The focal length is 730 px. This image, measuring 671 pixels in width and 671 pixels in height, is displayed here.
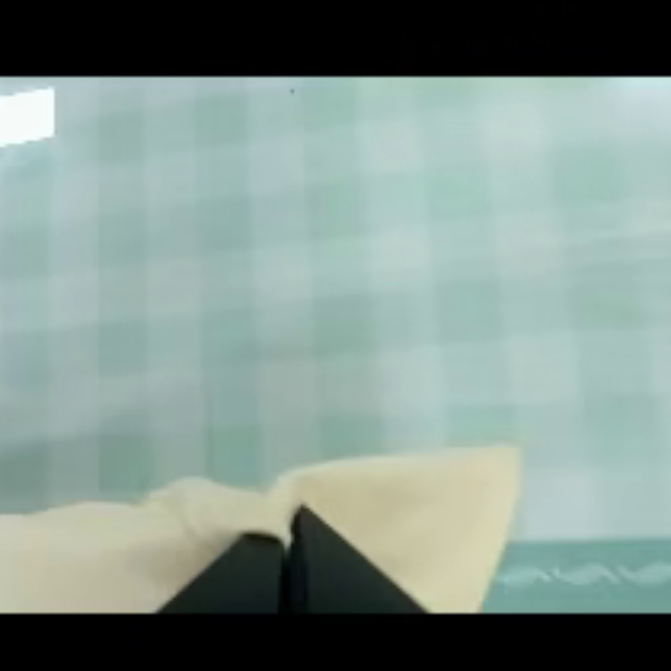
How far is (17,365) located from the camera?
0.518 m

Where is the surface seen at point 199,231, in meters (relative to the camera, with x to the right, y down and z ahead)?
(-0.098, -0.075, 0.531)

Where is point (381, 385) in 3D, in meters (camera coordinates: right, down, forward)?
(0.030, 0.032, 0.476)

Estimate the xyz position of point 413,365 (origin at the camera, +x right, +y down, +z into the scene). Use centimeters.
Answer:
(5.0, 2.0, 47.7)

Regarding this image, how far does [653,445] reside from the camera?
1.426 feet

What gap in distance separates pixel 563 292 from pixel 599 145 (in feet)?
0.345

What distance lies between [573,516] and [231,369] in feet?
0.766

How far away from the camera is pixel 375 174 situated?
1.723 feet

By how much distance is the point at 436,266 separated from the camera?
0.496 meters

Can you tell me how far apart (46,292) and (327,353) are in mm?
216

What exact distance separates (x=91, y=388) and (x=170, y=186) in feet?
0.532

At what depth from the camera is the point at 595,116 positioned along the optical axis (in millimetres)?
509

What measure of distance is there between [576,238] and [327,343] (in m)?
0.170

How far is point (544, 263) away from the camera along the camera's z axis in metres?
0.480

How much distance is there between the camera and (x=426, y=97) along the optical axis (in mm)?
533

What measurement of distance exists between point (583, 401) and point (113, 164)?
1.244 feet

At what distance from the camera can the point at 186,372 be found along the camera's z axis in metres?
0.499

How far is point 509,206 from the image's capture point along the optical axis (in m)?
0.494
